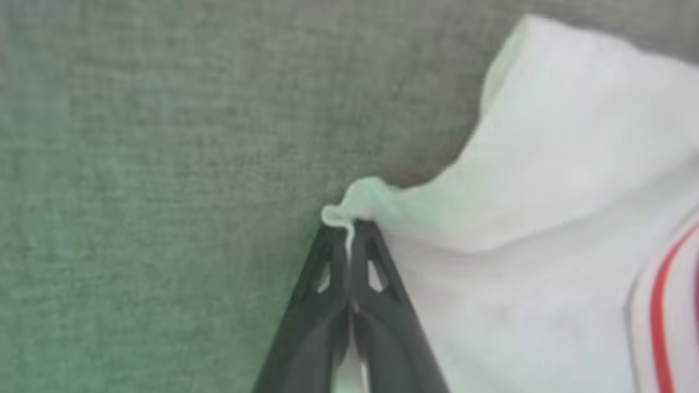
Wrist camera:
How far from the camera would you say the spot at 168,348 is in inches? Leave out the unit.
3.4
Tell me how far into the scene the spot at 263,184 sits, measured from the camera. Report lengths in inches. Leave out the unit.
3.1
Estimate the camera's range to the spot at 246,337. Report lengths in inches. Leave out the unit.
3.6
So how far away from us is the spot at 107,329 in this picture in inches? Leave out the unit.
3.2
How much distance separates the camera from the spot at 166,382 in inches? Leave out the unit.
3.6
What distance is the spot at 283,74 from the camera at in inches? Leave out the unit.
2.8
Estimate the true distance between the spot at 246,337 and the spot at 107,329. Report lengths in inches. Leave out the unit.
1.0
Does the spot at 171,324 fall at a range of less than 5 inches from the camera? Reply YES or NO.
YES.
